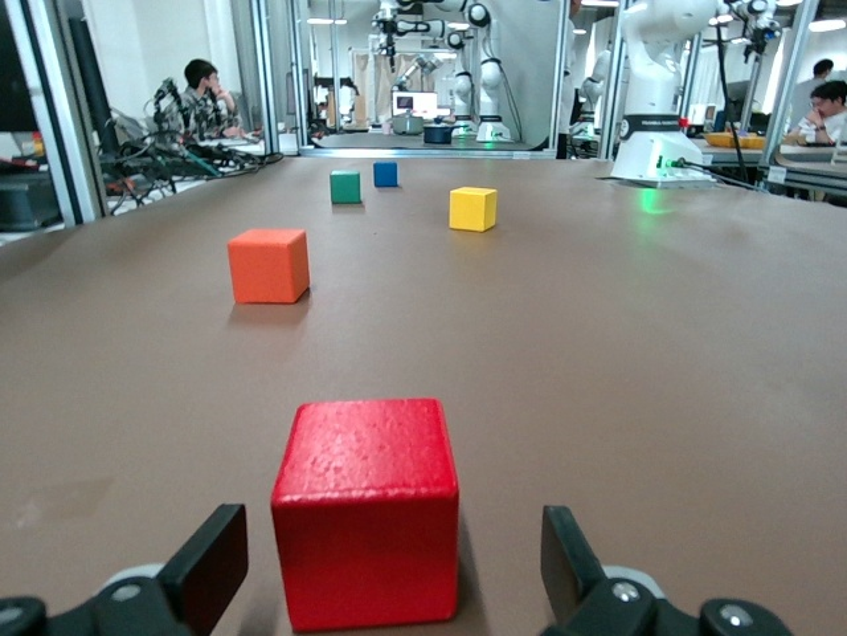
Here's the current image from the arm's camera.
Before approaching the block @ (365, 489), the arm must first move one centimetre to the left and two centimetres up.
